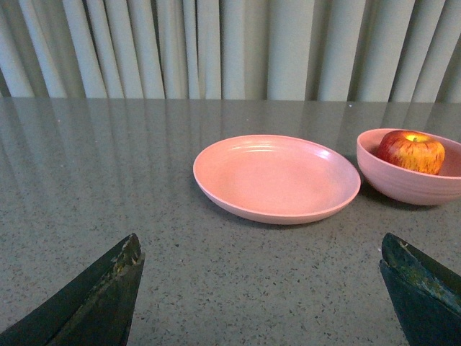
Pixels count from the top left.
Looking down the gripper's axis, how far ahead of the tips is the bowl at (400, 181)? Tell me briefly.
Estimated 175 mm.
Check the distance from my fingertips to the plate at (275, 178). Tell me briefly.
The gap is 271 mm.
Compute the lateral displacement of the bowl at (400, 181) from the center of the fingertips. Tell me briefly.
For the bowl at (400, 181): 166 mm to the right.
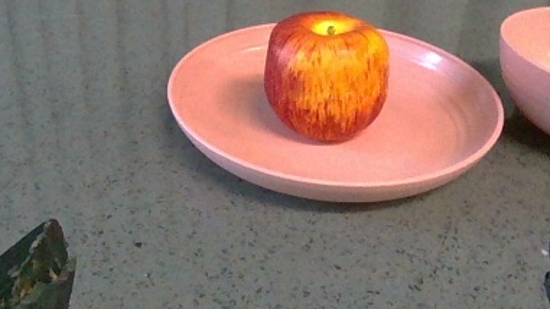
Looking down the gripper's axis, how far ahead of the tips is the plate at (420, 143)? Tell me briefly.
Estimated 201 mm.
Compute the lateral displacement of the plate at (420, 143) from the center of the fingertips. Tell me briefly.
For the plate at (420, 143): 93 mm to the right.
